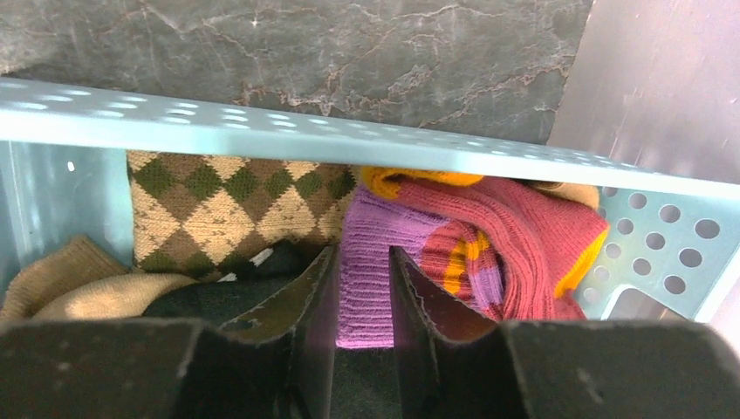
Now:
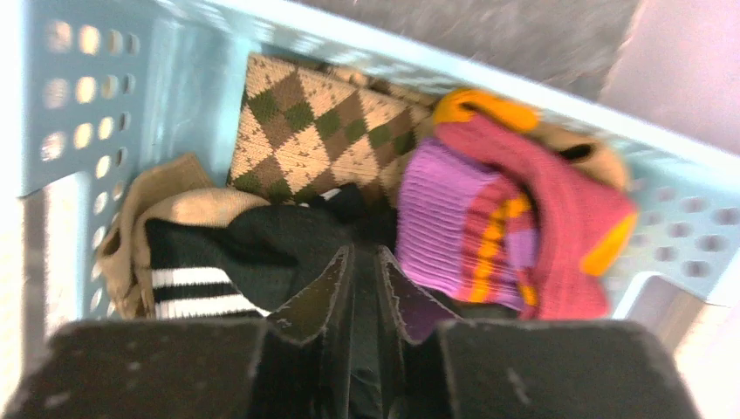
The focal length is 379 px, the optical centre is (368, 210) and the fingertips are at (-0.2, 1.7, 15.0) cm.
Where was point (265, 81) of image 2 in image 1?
[149, 152]
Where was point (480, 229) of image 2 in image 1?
[439, 268]
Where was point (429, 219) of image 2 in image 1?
[378, 271]
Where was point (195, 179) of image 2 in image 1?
[92, 266]
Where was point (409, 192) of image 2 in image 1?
[352, 245]
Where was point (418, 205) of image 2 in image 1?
[364, 258]
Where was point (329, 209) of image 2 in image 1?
[261, 277]
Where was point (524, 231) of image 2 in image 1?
[485, 270]
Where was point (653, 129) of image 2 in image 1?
[611, 171]
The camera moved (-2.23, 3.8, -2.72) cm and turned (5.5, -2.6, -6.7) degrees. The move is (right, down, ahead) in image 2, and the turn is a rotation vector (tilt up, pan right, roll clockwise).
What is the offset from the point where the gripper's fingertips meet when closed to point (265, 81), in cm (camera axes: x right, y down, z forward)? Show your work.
Same point in image 1: (149, 152)
Lens distortion: small
Corrected for the turn = (149, 152) rotated by (-5.5, 2.6, 6.7) degrees = (180, 167)
Disparity in y = 167 - 81 = 86 px
Pixels from centre = 167 - 210 = -43 px
Depth = (focal length * move down - pixels from centre * move ahead) / disparity = (379 * 3.8 - (-43) * (-2.72)) / 86 = (1440.2 - 116.96) / 86 = 1323.24 / 86 = 15.4 cm
Right of the camera = (x - centre x) * depth / focal length = (265 - 368) * 15.4 / 379 = -4.2 cm
Down from the camera = (y - centre y) * depth / focal length = (81 - 210) * 15.4 / 379 = -5.2 cm
From the fingertips = (right, down, depth) - fingertips = (-4.2, -5.2, 15.4) - (-0.2, 1.7, 15.0) = (-4.0, -6.9, 0.4) cm
If I closed now, would that point be between the fingertips? no
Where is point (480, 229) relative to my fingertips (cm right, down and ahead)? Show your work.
Same point in image 1: (439, 268)
Lens distortion: small
Corrected for the turn = (439, 268) rotated by (-5.5, 2.6, 6.7) degrees = (449, 316)
Disparity in y = 316 - 229 = 87 px
Pixels from centre = 316 - 210 = 106 px
Depth = (focal length * move down - pixels from centre * move ahead) / disparity = (379 * 3.8 - 106 * (-2.72)) / 87 = (1440.2 - (-288.32)) / 87 = 1728.52 / 87 = 19.9 cm
Right of the camera = (x - centre x) * depth / focal length = (480 - 368) * 19.9 / 379 = 5.9 cm
Down from the camera = (y - centre y) * depth / focal length = (229 - 210) * 19.9 / 379 = 1.0 cm
From the fingertips = (right, down, depth) - fingertips = (5.9, 1.0, 19.9) - (-0.2, 1.7, 15.0) = (6.1, -0.7, 4.9) cm
If I closed now, would that point be between the fingertips? no
